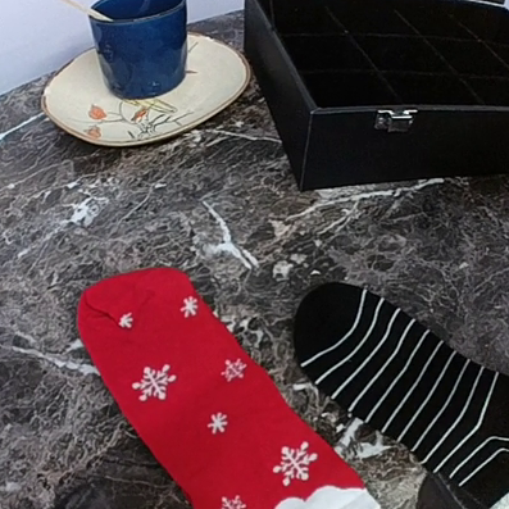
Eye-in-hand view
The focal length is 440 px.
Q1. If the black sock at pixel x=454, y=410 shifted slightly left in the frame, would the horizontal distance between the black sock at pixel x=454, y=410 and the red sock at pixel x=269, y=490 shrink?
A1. yes

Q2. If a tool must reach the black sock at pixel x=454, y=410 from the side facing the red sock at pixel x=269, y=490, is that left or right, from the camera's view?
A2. left

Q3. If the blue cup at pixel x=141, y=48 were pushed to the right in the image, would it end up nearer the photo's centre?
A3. yes

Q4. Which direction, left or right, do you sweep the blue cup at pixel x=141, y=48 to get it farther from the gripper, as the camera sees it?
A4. left

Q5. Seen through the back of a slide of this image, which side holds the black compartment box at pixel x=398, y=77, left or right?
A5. left

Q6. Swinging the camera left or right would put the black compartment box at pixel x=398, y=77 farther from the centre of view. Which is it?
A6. left

